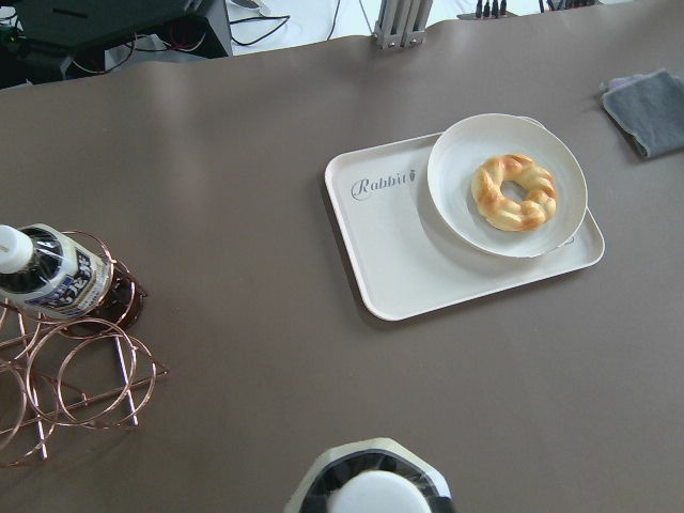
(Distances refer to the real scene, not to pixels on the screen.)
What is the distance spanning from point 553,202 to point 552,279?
0.094 m

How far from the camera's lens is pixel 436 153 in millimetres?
622

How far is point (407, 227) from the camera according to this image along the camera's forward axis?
60.8 cm

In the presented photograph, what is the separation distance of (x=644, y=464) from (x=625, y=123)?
45.1 centimetres

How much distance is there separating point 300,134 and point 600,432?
49.6cm

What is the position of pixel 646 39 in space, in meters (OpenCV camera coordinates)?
(0.475, -0.345, 0.774)

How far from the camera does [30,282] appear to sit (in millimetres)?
352

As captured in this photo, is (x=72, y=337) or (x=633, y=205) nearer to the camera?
(x=72, y=337)

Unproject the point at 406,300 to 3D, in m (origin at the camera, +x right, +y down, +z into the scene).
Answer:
(0.074, 0.048, 0.572)

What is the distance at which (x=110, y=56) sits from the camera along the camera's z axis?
0.748 meters

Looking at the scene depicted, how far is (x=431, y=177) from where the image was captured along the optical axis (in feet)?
2.004

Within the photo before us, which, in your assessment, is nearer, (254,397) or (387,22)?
(254,397)

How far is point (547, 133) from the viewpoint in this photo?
2.123ft

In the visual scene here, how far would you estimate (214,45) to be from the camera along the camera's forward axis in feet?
2.474

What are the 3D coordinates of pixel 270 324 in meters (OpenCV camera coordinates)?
(-0.079, 0.072, 0.549)

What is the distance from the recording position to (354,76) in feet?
2.263

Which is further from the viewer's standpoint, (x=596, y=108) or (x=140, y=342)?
(x=596, y=108)

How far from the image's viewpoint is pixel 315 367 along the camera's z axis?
53.6 cm

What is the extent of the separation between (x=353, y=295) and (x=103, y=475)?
0.309 m

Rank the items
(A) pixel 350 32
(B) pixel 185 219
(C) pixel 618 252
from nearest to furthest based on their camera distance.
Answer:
(B) pixel 185 219 → (C) pixel 618 252 → (A) pixel 350 32

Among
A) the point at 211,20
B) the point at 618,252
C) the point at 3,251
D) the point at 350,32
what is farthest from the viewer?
the point at 350,32

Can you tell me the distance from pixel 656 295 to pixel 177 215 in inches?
23.11

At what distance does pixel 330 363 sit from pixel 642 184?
486 mm
